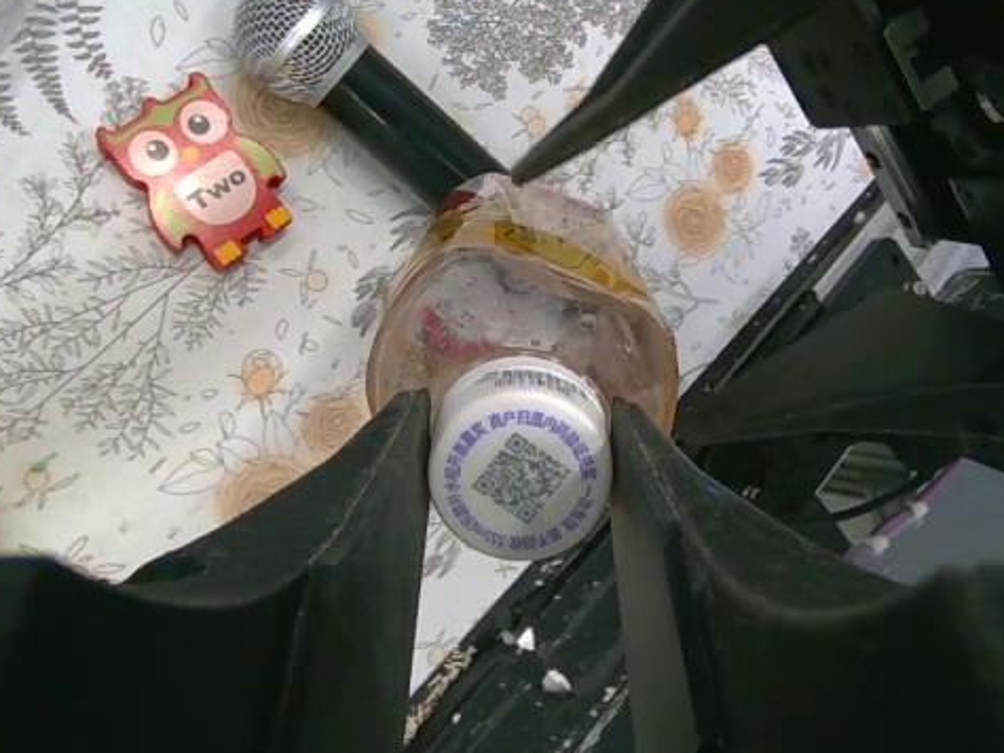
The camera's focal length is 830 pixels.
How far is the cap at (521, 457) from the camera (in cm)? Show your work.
Real span ≈ 3.4 cm
Endpoints: (521, 356), (521, 559)
Span in pixels = 559 − 356 = 203 px
Depth = focal length × real span ÷ span in pixels = 830 × 3.4 ÷ 203 = 13.9 cm
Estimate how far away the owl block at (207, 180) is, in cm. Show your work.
Real span ≈ 6.4 cm
Endpoints: (152, 100), (247, 239)
Span in pixels = √((247 − 152)² + (239 − 100)²) = 168 px
Depth = focal length × real span ÷ span in pixels = 830 × 6.4 ÷ 168 = 31.6 cm
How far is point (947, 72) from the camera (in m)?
0.19
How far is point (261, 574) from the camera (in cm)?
7.2
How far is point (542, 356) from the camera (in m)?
0.15
